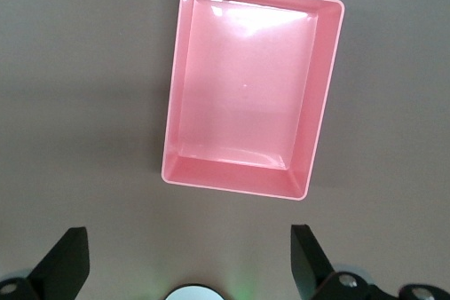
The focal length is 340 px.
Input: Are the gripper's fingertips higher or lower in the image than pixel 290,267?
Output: higher
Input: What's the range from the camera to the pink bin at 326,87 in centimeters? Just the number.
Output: 52.5
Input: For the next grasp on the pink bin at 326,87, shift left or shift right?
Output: right
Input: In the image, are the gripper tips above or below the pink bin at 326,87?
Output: below
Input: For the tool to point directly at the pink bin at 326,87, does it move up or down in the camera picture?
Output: up
